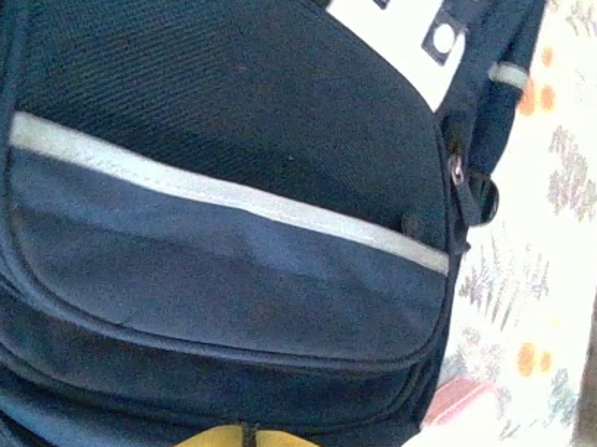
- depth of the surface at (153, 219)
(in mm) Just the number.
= 191
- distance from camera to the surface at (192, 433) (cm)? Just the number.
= 20.6
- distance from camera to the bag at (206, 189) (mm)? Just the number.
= 193
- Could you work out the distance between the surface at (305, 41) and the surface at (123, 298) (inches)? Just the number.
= 5.4
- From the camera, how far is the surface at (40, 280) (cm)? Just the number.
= 16.8
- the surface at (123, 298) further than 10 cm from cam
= yes
